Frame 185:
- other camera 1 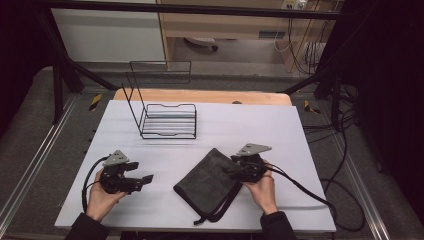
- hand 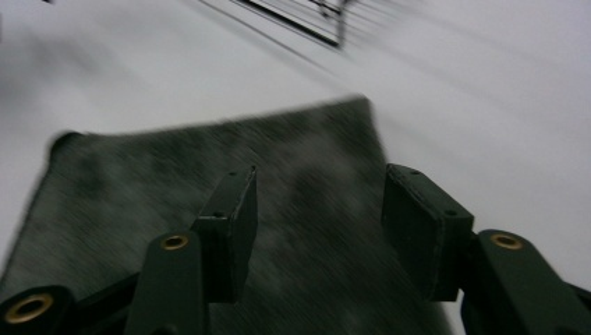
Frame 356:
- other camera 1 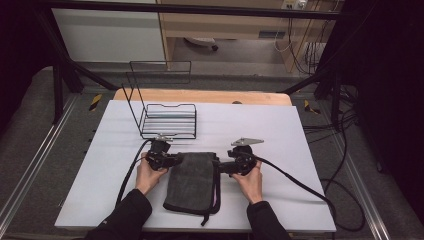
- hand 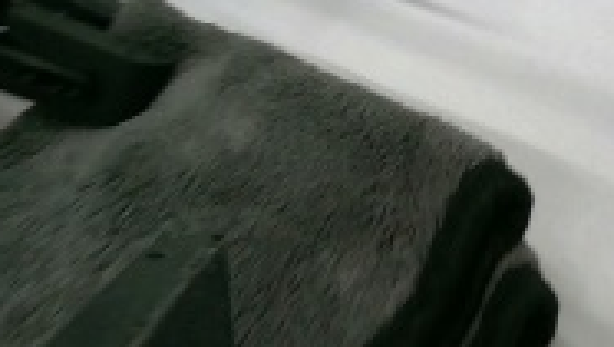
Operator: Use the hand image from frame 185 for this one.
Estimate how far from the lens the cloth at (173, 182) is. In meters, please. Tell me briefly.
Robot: Maybe 0.185 m.
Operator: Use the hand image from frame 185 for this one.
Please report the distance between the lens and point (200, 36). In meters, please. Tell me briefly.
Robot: The depth is 0.280 m.
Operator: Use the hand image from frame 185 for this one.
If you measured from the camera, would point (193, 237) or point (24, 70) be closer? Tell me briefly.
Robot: Going with point (193, 237).
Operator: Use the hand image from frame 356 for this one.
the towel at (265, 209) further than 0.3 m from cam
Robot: No.
